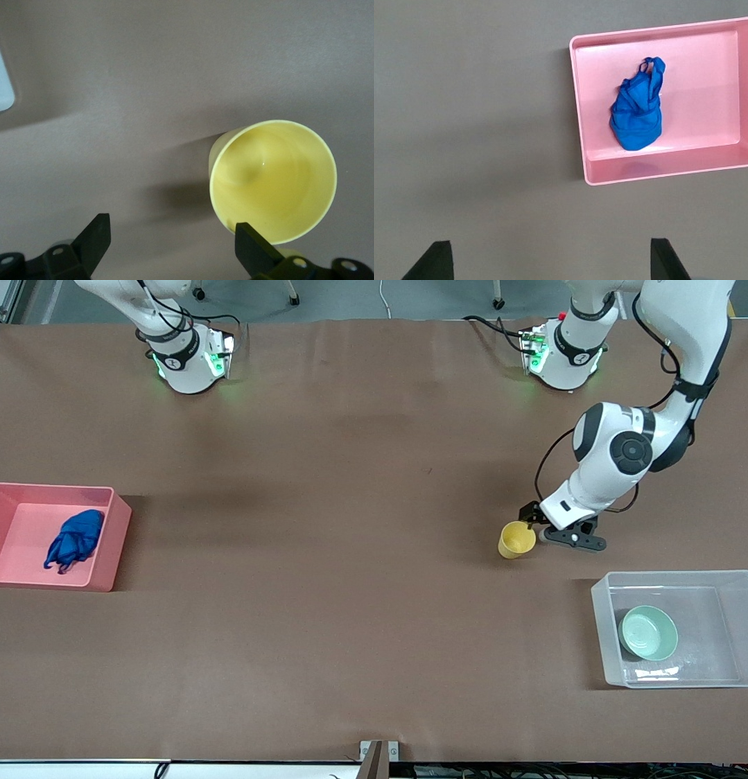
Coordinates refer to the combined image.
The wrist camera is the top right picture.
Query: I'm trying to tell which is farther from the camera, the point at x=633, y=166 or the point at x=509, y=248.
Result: point at x=509, y=248
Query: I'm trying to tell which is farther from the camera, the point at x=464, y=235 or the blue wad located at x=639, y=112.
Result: point at x=464, y=235
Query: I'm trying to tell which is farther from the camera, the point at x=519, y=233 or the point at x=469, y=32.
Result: point at x=519, y=233
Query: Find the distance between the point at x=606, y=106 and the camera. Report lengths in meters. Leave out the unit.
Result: 0.618
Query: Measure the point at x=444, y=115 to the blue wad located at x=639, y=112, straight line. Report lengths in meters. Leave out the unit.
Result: 0.355
